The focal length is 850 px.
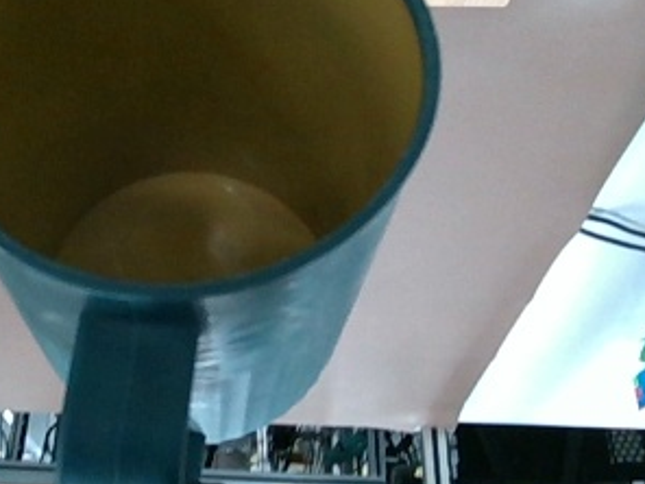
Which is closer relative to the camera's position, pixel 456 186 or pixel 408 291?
pixel 456 186

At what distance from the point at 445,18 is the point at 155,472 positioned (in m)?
0.614

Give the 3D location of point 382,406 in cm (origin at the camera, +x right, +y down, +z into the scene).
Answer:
(9.7, 28.2, 148.3)

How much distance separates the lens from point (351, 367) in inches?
52.36

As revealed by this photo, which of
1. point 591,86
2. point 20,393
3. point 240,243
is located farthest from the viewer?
point 20,393

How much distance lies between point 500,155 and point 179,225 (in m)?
0.680

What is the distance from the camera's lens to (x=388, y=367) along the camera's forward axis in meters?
1.329

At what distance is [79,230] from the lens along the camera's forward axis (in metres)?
0.186

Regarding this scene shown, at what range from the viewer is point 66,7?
0.146m

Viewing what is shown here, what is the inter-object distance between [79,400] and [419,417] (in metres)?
1.474

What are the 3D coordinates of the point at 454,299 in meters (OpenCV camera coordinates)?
(0.163, 0.074, 1.118)

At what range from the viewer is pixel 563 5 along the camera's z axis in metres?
0.669

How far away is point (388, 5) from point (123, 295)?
62 mm

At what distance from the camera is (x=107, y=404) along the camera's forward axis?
0.357ft

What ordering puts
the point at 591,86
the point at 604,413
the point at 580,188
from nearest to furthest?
the point at 591,86, the point at 580,188, the point at 604,413

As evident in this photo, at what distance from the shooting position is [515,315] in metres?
1.159

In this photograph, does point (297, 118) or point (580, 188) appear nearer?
point (297, 118)

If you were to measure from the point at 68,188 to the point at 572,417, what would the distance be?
4.960ft

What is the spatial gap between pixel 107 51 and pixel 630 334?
1195 mm

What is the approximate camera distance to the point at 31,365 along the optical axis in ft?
4.353

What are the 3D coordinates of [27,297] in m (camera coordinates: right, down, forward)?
(-0.042, 0.008, 0.115)

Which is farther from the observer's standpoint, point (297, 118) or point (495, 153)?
point (495, 153)

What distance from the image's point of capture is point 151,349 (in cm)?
11.1
